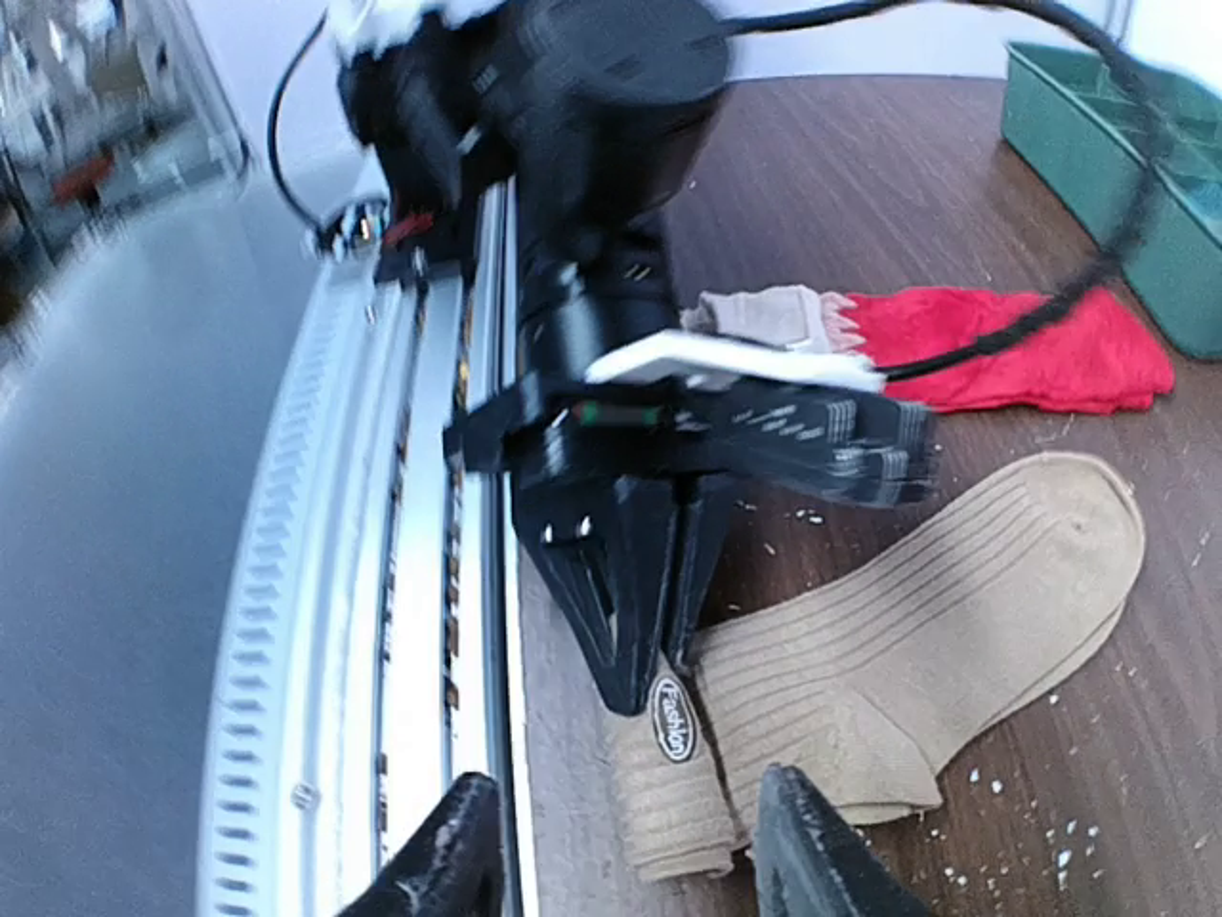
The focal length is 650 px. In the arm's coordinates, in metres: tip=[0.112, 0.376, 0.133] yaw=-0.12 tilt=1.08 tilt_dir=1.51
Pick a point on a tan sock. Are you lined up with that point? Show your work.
Tan sock: at (860, 682)
Where the gripper would land, going straight down: (674, 846)
Offset right in the picture ~ 0.069 m
Offset up in the picture ~ 0.053 m
Picture right, in the arm's axes = (cos(yaw), sin(yaw)) = (cos(-0.12), sin(-0.12)) = (0.993, -0.120)
Picture up, in the arm's axes = (-sin(yaw), cos(yaw)) = (0.120, 0.993)
Move = offset right * picture right + offset up * picture up = 0.069 * (0.993, -0.120) + 0.053 * (0.120, 0.993) = (0.075, 0.044) m
Target = tip + move = (0.112, 0.376) + (0.075, 0.044) = (0.187, 0.420) m
Length of the move = sqrt(0.075**2 + 0.044**2) = 0.087 m
Lined up (within 0.02 m)? 0.087 >= 0.02, so no
